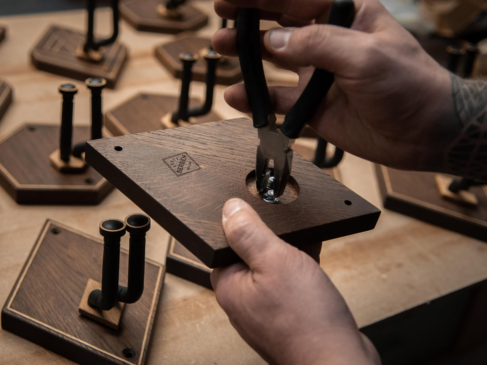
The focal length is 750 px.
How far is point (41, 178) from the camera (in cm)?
89.8
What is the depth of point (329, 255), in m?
0.905
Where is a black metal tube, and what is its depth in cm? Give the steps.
Location: (108, 265)
Edges: (103, 309), (115, 219)
Span in pixels = sqrt((115 - 103)^2 + (309 - 219)^2) = 91 px
True span: about 8.5 cm
Distance = focal length * true span / span in pixels = 750 * 8.5 / 91 = 70.1 cm
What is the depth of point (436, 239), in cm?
96.7
